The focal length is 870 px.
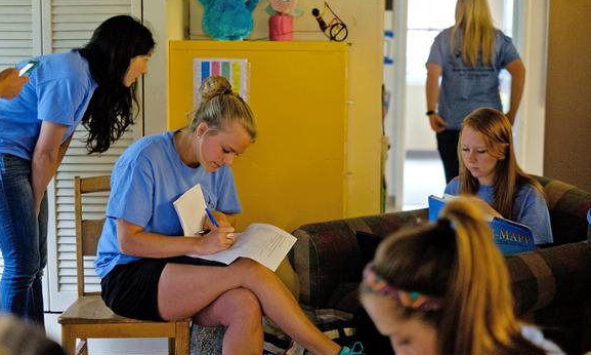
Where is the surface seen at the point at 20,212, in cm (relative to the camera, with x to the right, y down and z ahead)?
(-86, 11, 272)

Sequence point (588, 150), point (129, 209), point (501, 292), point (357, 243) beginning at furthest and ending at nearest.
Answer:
point (588, 150) → point (357, 243) → point (129, 209) → point (501, 292)

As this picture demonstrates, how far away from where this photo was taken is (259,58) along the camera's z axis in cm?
351

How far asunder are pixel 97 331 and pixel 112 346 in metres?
0.87

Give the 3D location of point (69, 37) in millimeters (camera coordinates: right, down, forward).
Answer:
(-887, -548, 3394)

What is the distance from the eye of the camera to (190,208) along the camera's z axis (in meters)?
2.56

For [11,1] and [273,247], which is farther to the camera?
[11,1]

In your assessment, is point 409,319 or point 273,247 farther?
point 273,247

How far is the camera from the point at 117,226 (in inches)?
98.7

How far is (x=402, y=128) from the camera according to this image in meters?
6.33

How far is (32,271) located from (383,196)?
1952 millimetres

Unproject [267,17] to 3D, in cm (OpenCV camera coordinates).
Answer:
(-12, -71, 384)

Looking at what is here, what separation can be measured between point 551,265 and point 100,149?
158cm

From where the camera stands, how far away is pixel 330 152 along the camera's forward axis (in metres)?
3.56

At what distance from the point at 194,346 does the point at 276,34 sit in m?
1.48

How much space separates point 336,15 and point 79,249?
5.30ft

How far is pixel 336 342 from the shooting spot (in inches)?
105

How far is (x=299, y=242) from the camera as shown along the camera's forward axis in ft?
9.56

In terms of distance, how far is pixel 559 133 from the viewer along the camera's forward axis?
4.73m

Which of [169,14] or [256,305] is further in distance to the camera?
[169,14]

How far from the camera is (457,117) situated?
13.4 ft

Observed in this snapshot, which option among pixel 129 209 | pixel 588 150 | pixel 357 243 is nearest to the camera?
pixel 129 209

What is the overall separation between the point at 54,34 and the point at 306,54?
100 centimetres
